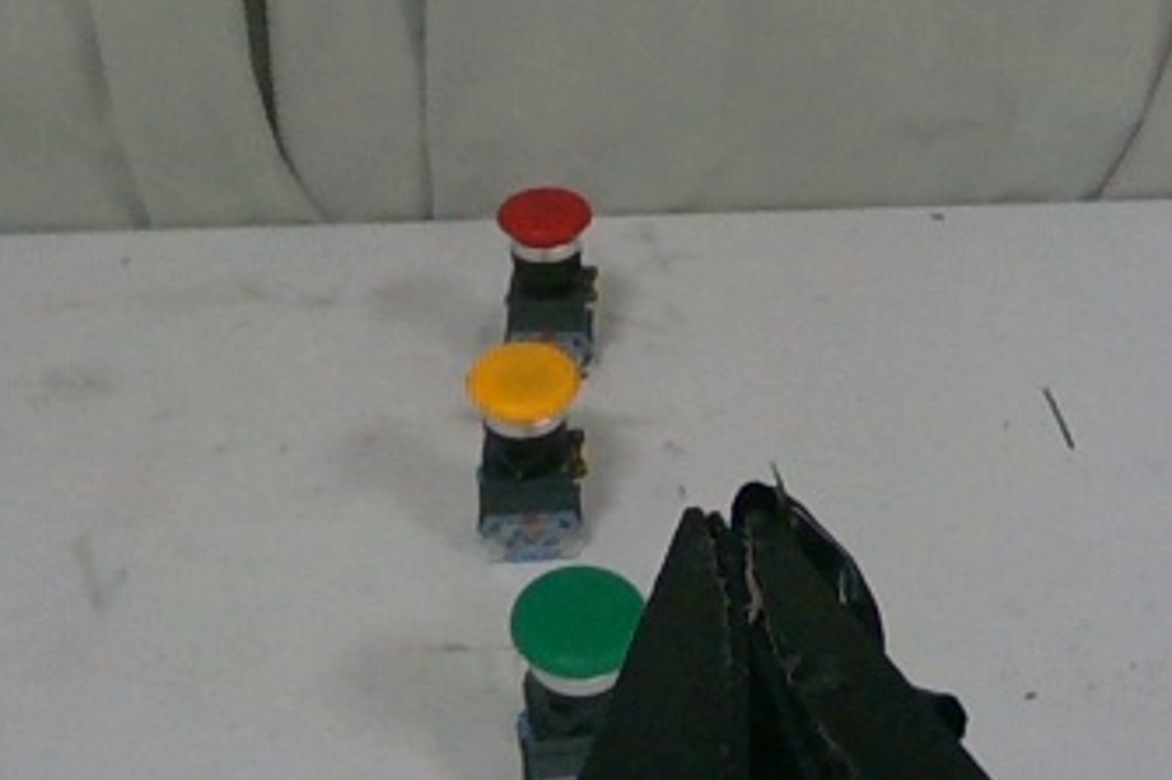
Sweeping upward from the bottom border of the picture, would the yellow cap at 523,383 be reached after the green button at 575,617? yes
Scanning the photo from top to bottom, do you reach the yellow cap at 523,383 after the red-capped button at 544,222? yes
